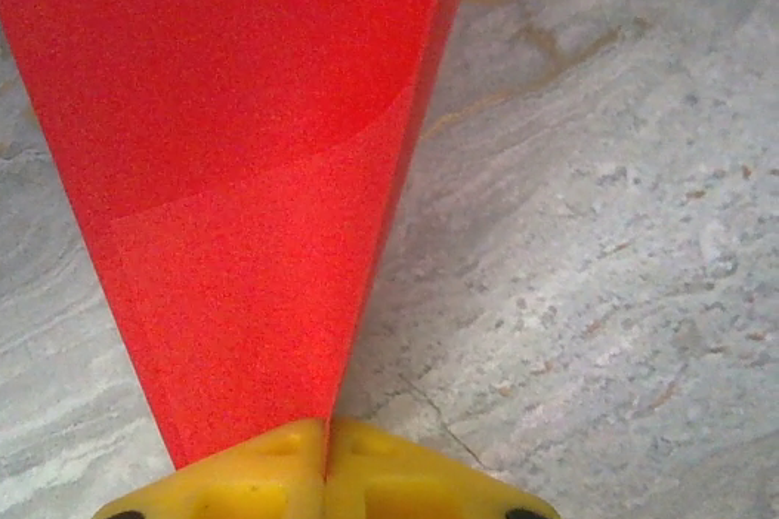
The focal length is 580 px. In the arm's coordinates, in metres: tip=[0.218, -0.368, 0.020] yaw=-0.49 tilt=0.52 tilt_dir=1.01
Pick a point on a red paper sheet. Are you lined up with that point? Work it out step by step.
Red paper sheet: at (228, 42)
Where the gripper would land: (320, 447)
Error right in the picture ≈ -0.015 m
Error up in the picture ≈ 0.064 m
Picture right, in the arm's axes = (cos(yaw), sin(yaw)) = (cos(-0.49), sin(-0.49)) = (0.882, -0.471)
Picture up, in the arm's axes = (-sin(yaw), cos(yaw)) = (0.471, 0.882)
Move = error right × picture right + error up × picture up = -0.015 × (0.882, -0.471) + 0.064 × (0.471, 0.882) = (0.017, 0.064) m
Goal = tip + move = (0.218, -0.368) + (0.017, 0.064) = (0.235, -0.304) m
Length of the move = √(0.017² + 0.064²) = 0.066 m
Lined up (within 0.02 m)? 0.066 ≥ 0.02, so no
